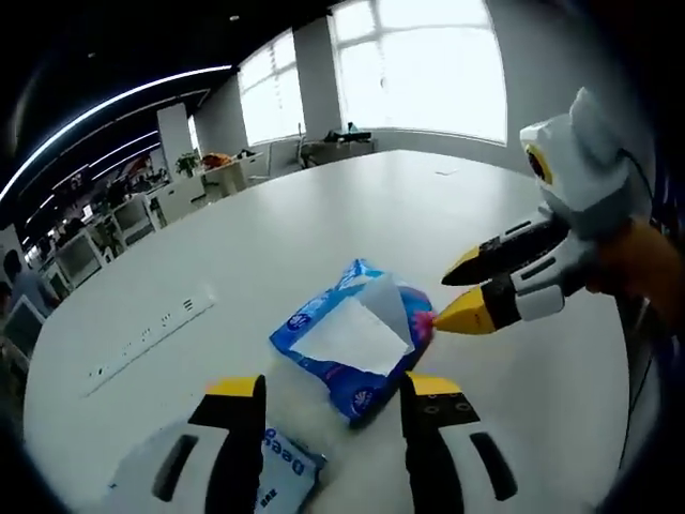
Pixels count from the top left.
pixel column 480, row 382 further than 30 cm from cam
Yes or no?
No.
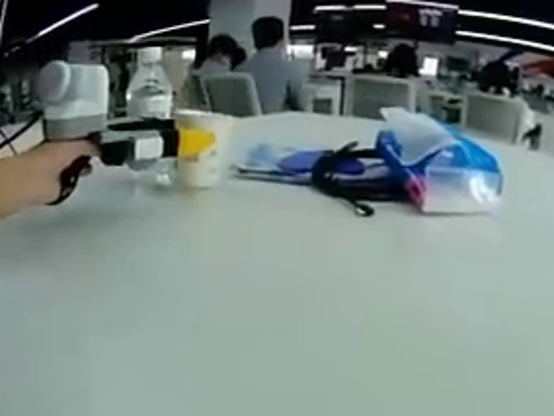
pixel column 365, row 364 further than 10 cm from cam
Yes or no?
Yes.
